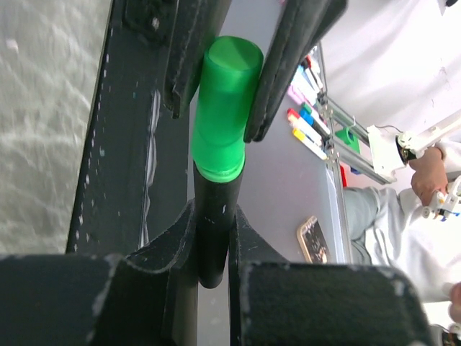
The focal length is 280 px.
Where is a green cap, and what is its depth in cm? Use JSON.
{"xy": [233, 60], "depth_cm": 6.8}
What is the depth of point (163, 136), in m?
0.337
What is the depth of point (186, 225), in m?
0.107
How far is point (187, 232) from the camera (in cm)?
10.0
